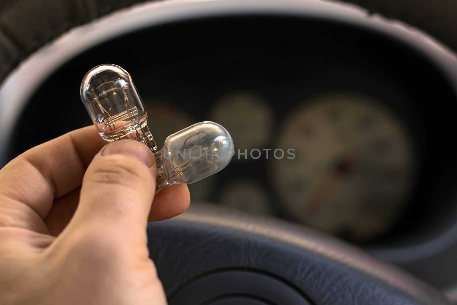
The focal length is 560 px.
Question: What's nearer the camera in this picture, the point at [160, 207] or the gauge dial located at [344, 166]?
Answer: The point at [160, 207].

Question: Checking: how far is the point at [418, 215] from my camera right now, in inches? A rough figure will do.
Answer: 15 inches.

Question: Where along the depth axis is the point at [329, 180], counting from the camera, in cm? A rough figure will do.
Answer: 39 centimeters.

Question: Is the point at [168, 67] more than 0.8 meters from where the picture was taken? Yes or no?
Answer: No.

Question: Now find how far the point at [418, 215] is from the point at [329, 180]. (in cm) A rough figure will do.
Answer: 6 centimeters.

